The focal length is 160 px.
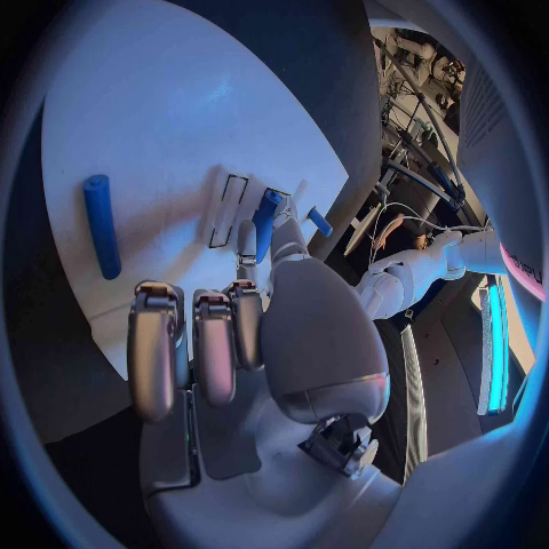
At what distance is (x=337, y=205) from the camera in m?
0.349

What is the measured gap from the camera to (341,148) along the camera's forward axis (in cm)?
19.5

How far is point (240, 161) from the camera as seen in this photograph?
0.107 meters

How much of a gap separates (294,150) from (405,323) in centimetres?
350.5

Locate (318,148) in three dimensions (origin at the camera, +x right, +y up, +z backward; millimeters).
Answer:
(59, 123, -159)

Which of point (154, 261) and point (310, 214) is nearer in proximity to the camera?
point (154, 261)

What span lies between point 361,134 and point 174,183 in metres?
0.304

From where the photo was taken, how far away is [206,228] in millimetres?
122

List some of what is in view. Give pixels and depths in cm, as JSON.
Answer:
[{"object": "blue peg", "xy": [265, 221], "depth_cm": 13.0}]

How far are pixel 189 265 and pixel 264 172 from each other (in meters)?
0.101

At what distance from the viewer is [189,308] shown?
176 mm

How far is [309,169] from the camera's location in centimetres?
17.4

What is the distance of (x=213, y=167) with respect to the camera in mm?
95

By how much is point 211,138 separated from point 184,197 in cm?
3.7

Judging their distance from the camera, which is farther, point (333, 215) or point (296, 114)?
point (333, 215)

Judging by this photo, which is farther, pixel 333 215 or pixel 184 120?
pixel 333 215

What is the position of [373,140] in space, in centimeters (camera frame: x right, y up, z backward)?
(23.5, 24.4, -25.3)

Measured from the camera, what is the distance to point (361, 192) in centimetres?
44.9
